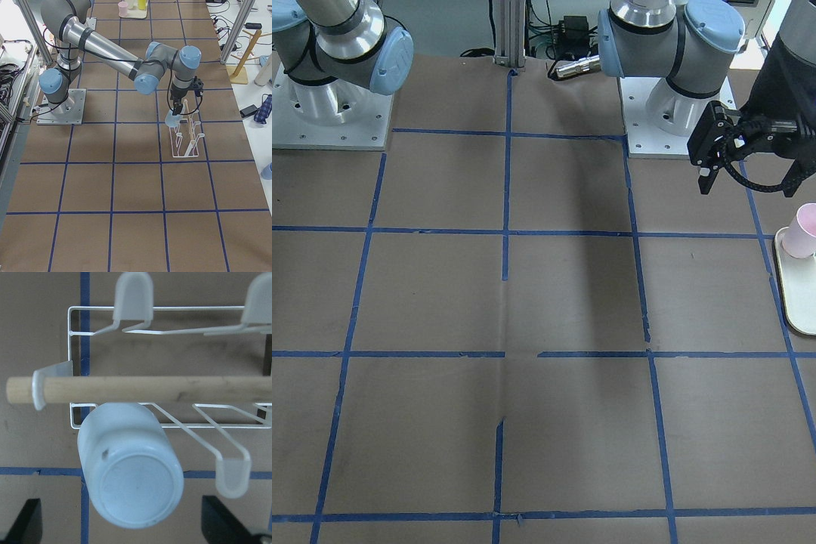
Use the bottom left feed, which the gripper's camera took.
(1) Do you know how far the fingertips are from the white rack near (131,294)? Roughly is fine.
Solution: The fingertips are 12cm from the white rack near (131,294).
